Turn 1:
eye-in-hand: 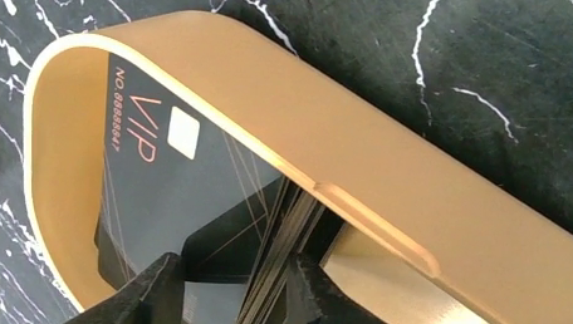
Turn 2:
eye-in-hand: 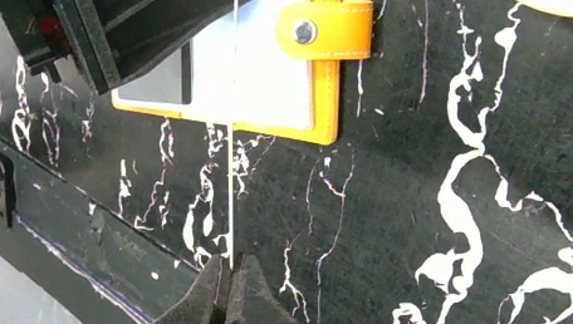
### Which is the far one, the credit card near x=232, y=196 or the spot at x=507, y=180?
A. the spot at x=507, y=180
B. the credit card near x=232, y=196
B

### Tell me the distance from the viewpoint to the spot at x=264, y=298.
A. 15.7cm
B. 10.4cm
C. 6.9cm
B

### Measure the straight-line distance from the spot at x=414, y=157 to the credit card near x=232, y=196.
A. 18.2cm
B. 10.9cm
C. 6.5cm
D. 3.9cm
B

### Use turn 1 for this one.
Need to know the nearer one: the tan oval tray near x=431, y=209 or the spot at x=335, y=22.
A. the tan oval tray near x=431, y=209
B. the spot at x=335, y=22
A

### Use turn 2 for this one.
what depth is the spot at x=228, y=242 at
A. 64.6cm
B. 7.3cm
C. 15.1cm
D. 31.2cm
D

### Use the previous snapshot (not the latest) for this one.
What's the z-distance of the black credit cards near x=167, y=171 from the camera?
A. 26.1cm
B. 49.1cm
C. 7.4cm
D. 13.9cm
D

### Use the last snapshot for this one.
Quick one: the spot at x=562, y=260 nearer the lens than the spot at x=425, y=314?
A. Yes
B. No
A

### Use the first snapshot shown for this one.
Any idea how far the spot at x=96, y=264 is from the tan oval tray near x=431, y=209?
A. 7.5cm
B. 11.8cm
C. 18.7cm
B

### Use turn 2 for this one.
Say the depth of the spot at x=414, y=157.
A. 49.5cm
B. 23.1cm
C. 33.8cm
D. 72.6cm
B

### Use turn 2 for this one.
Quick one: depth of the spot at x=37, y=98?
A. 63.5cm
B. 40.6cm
B

